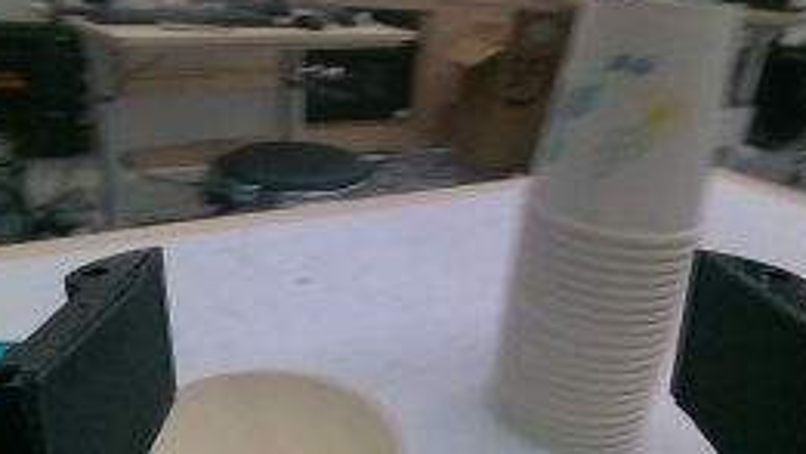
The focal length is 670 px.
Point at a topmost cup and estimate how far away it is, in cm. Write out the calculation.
Location: (631, 137)
Opposite edges: (610, 226), (655, 2)
Size in the image = sqrt((655 - 610)**2 + (226 - 2)**2) = 228 px
Physical size ~ 7.6 cm
Distance = focal length * physical size / size in the image = 670 * 7.6 / 228 = 22.3 cm
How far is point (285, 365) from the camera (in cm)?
32.6
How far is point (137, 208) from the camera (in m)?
2.17
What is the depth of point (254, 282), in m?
0.40
